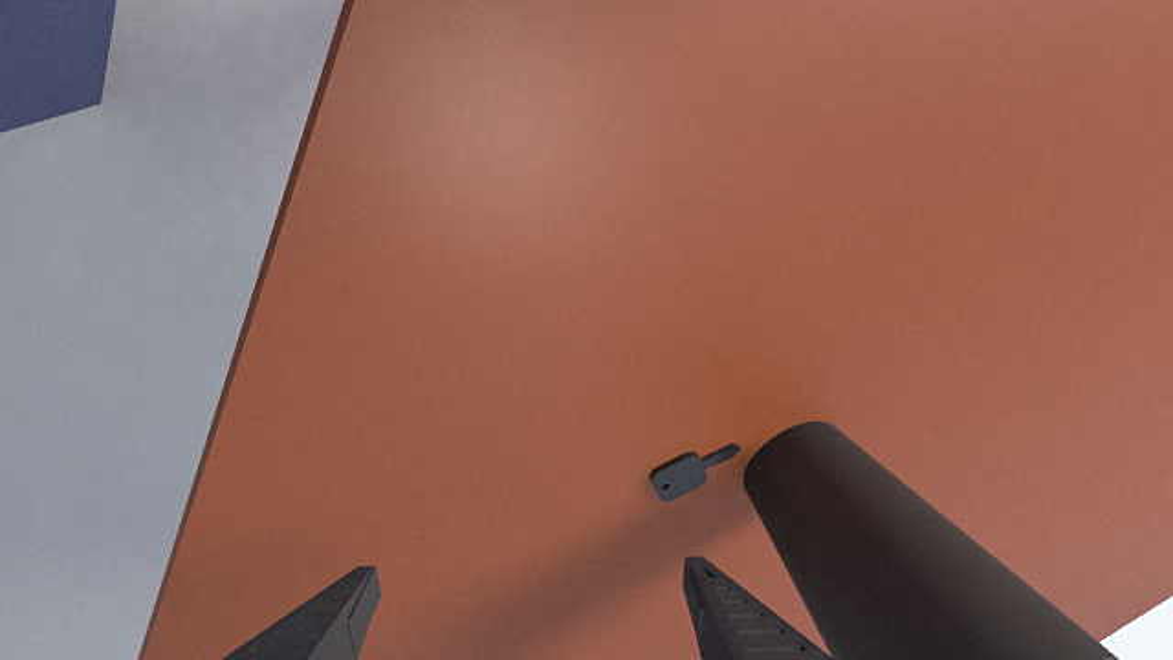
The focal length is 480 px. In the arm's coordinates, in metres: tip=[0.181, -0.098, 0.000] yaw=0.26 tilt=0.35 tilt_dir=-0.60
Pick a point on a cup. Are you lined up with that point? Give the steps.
Cup: pixel (893, 563)
Where the gripper would land: (501, 408)
Offset right in the picture ≈ 0.126 m
Offset up in the picture ≈ -0.040 m
Picture right, in the arm's axes = (cos(yaw), sin(yaw)) = (cos(0.26), sin(0.26)) = (0.966, 0.257)
Picture up, in the arm's axes = (-sin(yaw), cos(yaw)) = (-0.257, 0.966)
Move = offset right * picture right + offset up * picture up = 0.126 * (0.966, 0.257) + (-0.040) * (-0.257, 0.966) = (0.132, -0.006) m
New position = tip + move = (0.181, -0.098) + (0.132, -0.006) = (0.313, -0.104) m
Distance to move = sqrt(0.132^2 + (-0.006)^2) = 0.132 m
Lined up (within 0.02 m)? 0.132 >= 0.02, so no
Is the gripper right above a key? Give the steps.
Key: pixel (688, 472)
Where the gripper would land: (501, 408)
Offset right in the picture ≈ 0.081 m
Offset up in the picture ≈ -0.056 m
Picture right, in the arm's axes = (cos(yaw), sin(yaw)) = (cos(0.26), sin(0.26)) = (0.966, 0.257)
Picture up, in the arm's axes = (-sin(yaw), cos(yaw)) = (-0.257, 0.966)
Move = offset right * picture right + offset up * picture up = 0.081 * (0.966, 0.257) + (-0.056) * (-0.257, 0.966) = (0.093, -0.033) m
New position = tip + move = (0.181, -0.098) + (0.093, -0.033) = (0.274, -0.131) m
Distance to move = sqrt(0.093^2 + (-0.033)^2) = 0.099 m
Lined up (within 0.02 m)? 0.099 >= 0.02, so no
